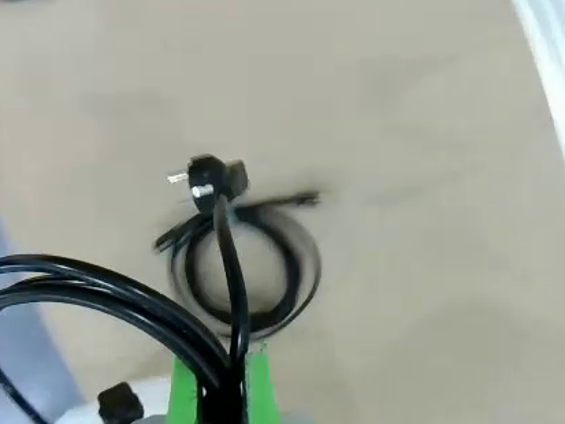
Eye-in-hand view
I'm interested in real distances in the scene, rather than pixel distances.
distance from the spot at column 293, row 104 to the spot at column 256, row 382 is roughly 339 mm
The depth of the spot at column 293, row 104 is 433 mm.
The range from the camera to the spot at column 249, row 85 is 434 mm.
The distance between the lens and the spot at column 316, row 126 is 434 mm.
From the lens, the spot at column 47, row 367 is about 1683 mm away.
From the viewpoint of this photo, the spot at column 263, row 131 is 443 mm away.
Taking the spot at column 256, row 382 as the reference, the spot at column 251, row 193 is farther away by 333 mm.
